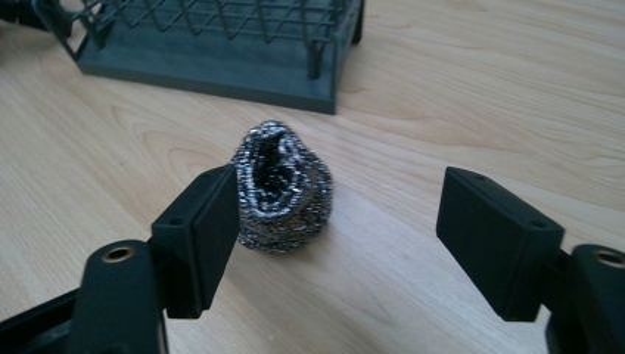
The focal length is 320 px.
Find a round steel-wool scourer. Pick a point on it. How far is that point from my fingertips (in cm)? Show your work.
Where the fingertips would meet: pixel (337, 195), depth ≈ 11.2 cm
Round steel-wool scourer: pixel (283, 173), depth ≈ 14.1 cm
Ahead = object depth - fingertip depth = 14.1 - 11.2 = 2.9 cm
Right of the fingertips ≈ -2.1 cm
Down from the fingertips ≈ -0.8 cm
Straight-line distance = √(ahead² + right² + down²) = √(2.9² + (-2.1)² + (-0.8)²) = 3.7 cm
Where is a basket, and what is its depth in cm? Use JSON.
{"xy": [257, 50], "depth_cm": 24.3}
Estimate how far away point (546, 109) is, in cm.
21.8
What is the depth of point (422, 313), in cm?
14.8
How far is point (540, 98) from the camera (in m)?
0.23
